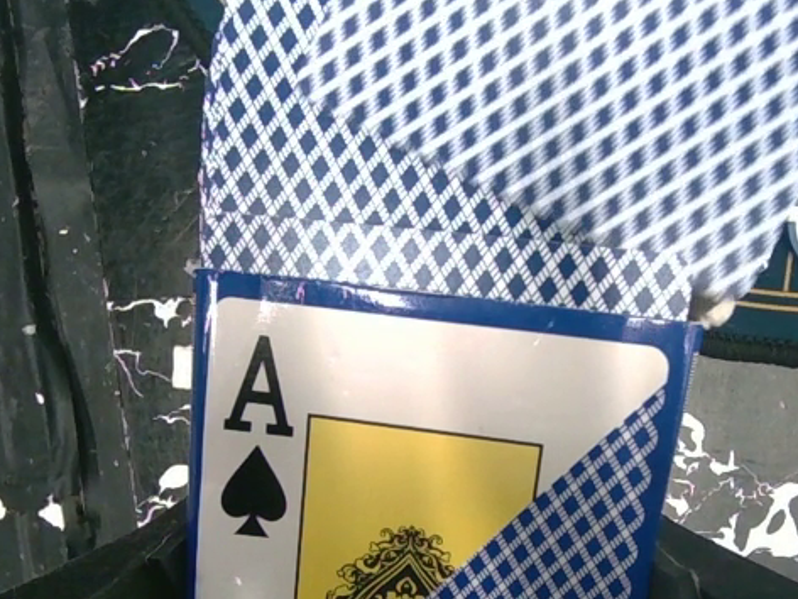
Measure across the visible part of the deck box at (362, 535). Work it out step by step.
Real size ~ 6.2 cm
Opposite edges: (191, 527), (657, 550)
Apparent size = sqrt((657 - 191)**2 + (550 - 527)**2) = 467 px
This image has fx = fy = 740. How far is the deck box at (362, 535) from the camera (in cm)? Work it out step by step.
Depth = focal length * real size / apparent size = 740 * 6.2 / 467 = 9.8 cm
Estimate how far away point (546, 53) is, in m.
0.087
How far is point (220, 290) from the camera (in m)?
0.094
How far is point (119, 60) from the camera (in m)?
0.262
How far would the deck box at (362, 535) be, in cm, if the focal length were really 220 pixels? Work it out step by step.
Depth = focal length * real size / apparent size = 220 * 6.2 / 467 = 2.9 cm
